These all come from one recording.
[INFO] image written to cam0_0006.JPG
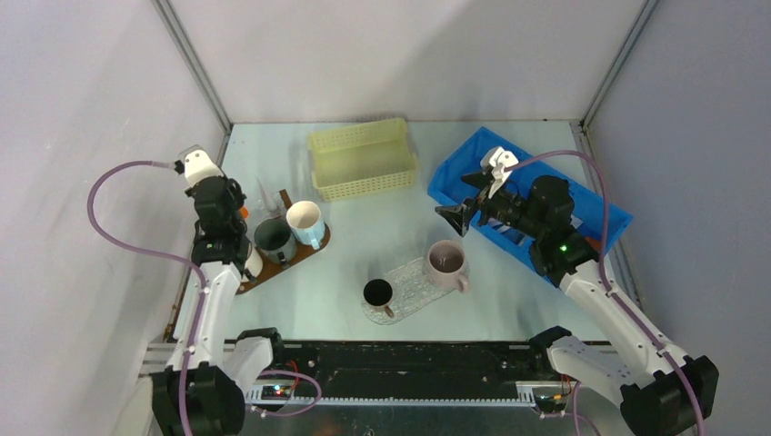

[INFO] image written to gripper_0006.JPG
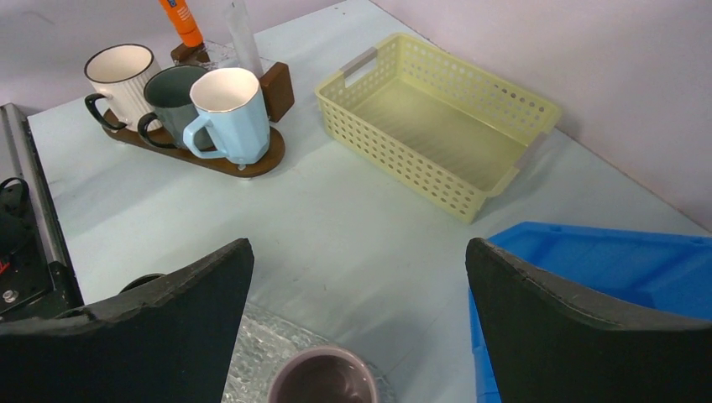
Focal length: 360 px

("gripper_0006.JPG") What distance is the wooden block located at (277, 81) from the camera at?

approx. 0.553 m

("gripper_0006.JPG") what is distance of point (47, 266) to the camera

approx. 0.448 m

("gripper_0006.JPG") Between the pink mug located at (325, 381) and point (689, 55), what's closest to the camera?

the pink mug located at (325, 381)

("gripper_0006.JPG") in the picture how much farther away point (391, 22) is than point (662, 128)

approx. 0.288 m

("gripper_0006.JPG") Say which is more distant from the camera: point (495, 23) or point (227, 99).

point (495, 23)

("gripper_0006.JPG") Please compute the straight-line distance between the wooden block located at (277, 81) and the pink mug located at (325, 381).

approx. 0.423 m

